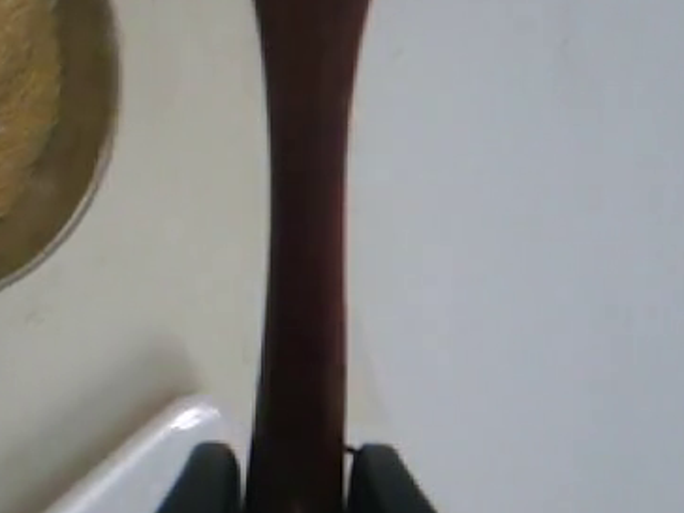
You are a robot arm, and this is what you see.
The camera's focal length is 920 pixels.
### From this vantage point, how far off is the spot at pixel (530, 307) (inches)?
The camera is 19.3 in from the spot at pixel (530, 307).

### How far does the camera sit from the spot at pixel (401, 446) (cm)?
It's about 61.1 cm away.

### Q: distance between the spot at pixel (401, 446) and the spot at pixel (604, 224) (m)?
~0.236 m

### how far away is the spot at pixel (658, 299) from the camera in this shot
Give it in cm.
The spot at pixel (658, 299) sits about 44.8 cm away.

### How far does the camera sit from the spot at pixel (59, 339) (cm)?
Close to 36.5 cm.

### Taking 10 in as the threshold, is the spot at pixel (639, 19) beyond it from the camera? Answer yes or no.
Yes

